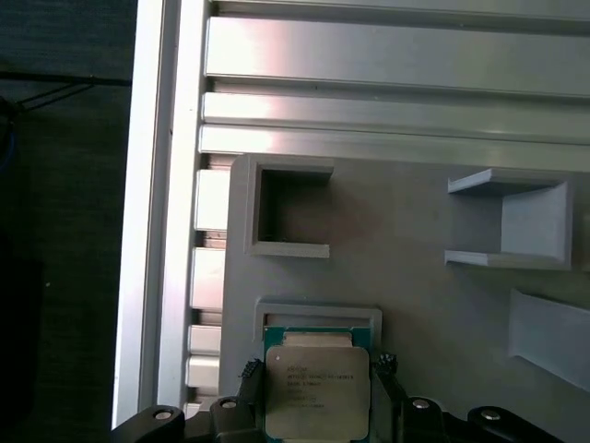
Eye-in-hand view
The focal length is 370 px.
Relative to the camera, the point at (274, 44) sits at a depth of 18.8 cm.
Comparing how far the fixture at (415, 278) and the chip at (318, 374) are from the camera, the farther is the fixture.
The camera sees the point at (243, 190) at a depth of 18.1 cm.
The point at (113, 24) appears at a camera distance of 103.8 cm.
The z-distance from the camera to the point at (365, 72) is 18.7 cm.
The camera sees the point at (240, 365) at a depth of 17.8 cm.
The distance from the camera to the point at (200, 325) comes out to 18.8 cm.
